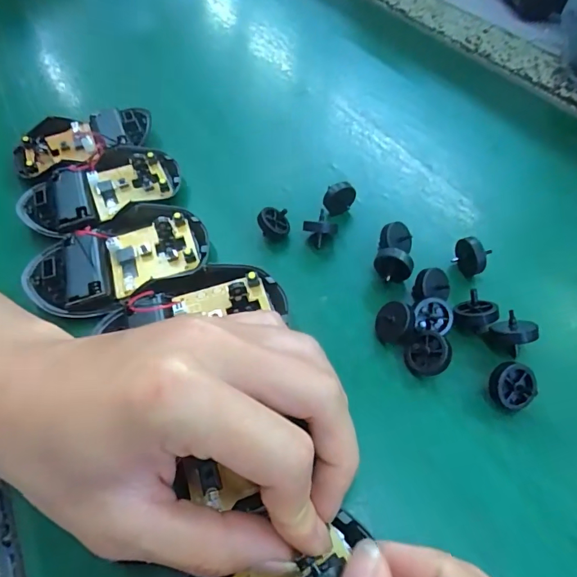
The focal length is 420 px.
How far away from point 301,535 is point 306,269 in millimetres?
139

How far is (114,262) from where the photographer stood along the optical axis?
0.23 metres

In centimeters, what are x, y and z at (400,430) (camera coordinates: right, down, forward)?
(4.9, 6.1, 18.1)

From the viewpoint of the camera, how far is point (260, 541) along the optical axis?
0.444 feet

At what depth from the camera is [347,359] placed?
0.676ft

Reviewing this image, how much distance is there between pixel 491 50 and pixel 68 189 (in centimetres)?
35.0

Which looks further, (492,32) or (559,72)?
(492,32)

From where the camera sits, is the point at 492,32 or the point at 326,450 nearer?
the point at 326,450

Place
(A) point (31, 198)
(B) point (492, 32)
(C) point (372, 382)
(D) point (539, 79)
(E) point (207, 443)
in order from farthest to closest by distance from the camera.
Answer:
1. (B) point (492, 32)
2. (D) point (539, 79)
3. (A) point (31, 198)
4. (C) point (372, 382)
5. (E) point (207, 443)

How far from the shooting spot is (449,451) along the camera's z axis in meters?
0.17

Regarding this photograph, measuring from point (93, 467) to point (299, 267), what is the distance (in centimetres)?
15.0

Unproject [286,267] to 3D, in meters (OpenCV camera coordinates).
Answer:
(-0.001, -0.012, 0.238)

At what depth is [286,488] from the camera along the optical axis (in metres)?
0.12

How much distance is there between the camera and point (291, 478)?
4.69 inches

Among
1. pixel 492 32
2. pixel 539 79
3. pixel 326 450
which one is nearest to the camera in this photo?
pixel 326 450

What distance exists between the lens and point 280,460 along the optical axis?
11.8cm

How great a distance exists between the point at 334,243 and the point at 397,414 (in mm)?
104

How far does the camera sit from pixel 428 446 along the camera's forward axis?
17.6cm

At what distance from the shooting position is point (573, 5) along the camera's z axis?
1.048ft

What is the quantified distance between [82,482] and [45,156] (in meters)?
0.25

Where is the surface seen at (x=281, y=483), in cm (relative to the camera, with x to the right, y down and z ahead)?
(-0.2, 5.6, 12.0)

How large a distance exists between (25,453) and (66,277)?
11.9 centimetres

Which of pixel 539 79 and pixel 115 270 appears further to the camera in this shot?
pixel 539 79
